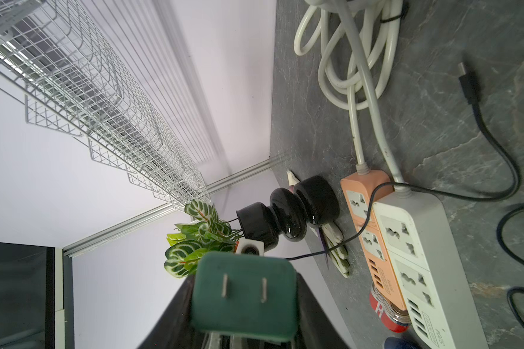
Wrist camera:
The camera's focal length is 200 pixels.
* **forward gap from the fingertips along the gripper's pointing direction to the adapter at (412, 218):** 3.1 inches.
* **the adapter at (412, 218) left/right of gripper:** Right.
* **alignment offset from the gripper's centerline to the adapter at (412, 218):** 5.9 inches to the right; 0.9 inches down.
